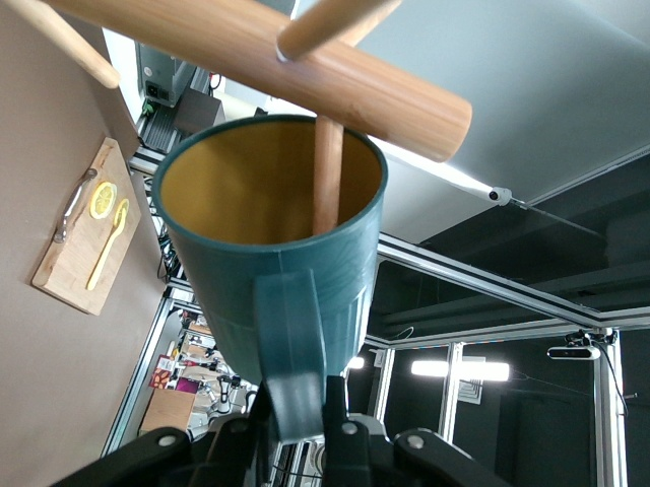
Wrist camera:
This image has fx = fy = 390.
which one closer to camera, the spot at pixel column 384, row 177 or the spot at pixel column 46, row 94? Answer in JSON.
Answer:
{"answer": "spot at pixel column 384, row 177"}
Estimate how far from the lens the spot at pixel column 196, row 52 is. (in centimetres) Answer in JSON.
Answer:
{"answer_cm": 11.6}
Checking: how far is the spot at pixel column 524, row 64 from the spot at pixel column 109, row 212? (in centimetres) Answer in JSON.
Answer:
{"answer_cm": 273.4}
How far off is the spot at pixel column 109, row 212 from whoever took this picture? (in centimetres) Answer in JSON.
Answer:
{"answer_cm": 66.0}
